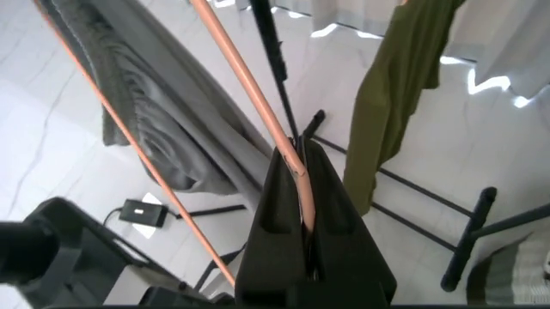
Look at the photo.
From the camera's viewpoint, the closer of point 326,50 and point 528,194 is point 528,194.
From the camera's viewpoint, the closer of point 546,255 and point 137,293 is point 137,293.
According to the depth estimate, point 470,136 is 1124 millimetres from the camera.
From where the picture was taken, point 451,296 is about 926 millimetres away.
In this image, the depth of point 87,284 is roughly 419 millimetres.
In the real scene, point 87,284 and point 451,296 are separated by 1059 millimetres, point to point.
